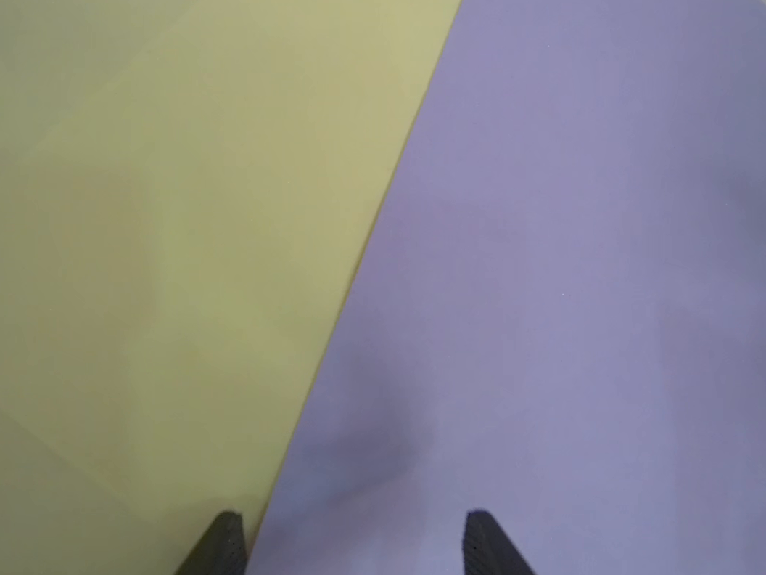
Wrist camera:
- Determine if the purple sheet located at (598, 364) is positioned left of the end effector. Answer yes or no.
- No
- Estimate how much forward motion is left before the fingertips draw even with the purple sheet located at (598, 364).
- Approx. 4.2cm
